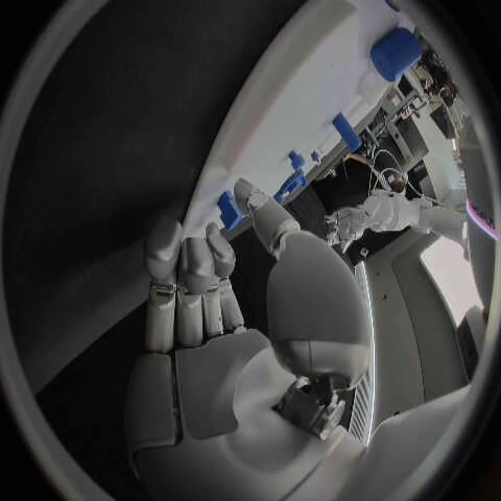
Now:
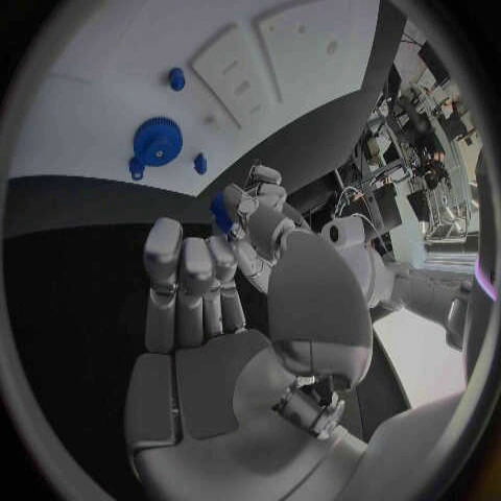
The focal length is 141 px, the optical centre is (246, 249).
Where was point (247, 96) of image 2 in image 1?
[332, 144]
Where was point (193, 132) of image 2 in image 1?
[304, 168]
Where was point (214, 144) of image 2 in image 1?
[308, 167]
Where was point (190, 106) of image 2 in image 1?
[309, 160]
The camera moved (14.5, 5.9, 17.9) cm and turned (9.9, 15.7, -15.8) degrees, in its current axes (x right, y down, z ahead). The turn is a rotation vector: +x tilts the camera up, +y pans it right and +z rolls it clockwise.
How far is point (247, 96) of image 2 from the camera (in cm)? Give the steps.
In image 1: (332, 144)
Lens distortion: too large to triangulate
Depth ~ 13.0 cm
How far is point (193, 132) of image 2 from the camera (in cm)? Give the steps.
In image 1: (304, 168)
Lens distortion: too large to triangulate
Depth ~ 15.3 cm
